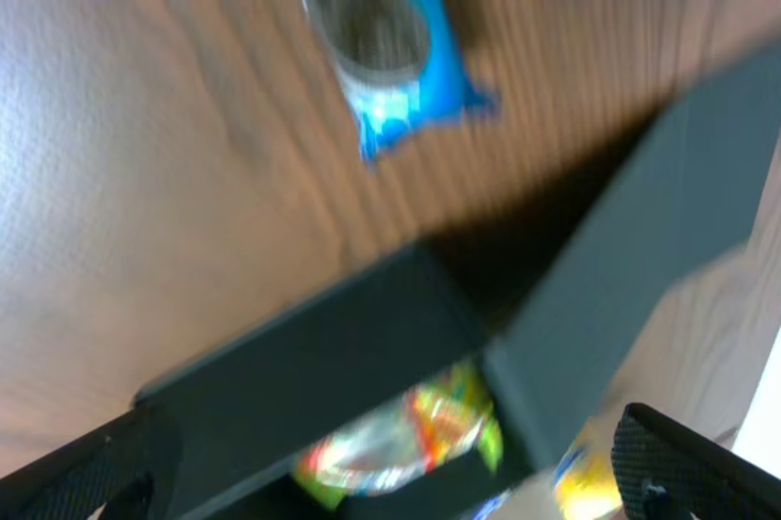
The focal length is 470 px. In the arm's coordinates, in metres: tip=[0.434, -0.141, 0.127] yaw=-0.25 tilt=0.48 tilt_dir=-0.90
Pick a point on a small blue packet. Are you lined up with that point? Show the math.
Small blue packet: pixel (408, 87)
Going straight down, the gripper lands at: (266, 134)
Error right in the image ≈ 0.043 m
Error up in the image ≈ 0.029 m
Image right, in the arm's axes = (cos(yaw), sin(yaw)) = (cos(-0.25), sin(-0.25)) = (0.969, -0.247)
Image up, in the arm's axes = (-sin(yaw), cos(yaw)) = (0.247, 0.969)
Move = error right × image right + error up × image up = 0.043 × (0.969, -0.247) + 0.029 × (0.247, 0.969) = (0.049, 0.017) m
Target = tip + move = (0.434, -0.141) + (0.049, 0.017) = (0.483, -0.124) m
Distance to move = √(0.049² + 0.017²) = 0.052 m
Lined up (within 0.02 m)? 0.052 ≥ 0.02, so no
